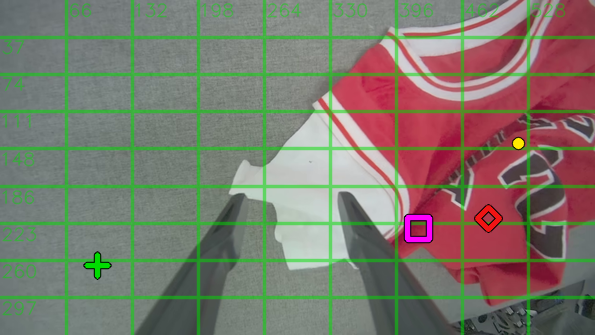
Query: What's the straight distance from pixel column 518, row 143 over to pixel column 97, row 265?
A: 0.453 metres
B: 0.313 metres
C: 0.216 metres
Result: B
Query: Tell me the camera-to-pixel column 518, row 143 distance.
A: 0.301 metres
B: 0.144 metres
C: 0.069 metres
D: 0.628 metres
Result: B
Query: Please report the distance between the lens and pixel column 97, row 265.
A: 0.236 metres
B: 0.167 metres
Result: B
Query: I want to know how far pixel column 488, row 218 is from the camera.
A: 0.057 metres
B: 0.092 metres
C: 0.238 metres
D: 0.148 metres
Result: D
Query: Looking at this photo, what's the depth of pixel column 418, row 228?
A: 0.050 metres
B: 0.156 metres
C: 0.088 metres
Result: B
